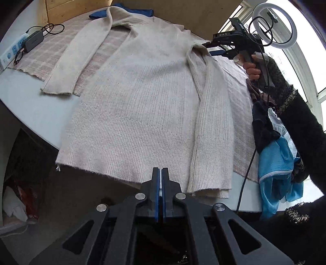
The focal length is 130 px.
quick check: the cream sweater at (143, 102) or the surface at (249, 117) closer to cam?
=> The cream sweater at (143, 102) is in front.
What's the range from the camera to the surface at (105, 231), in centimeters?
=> Estimated at 4.9 cm.
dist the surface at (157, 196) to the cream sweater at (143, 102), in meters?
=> Somewhere around 0.144 m.
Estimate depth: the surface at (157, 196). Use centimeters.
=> Its depth is about 7.7 cm.
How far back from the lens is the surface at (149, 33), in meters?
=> Maybe 0.267 m.
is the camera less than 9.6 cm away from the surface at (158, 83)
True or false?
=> false
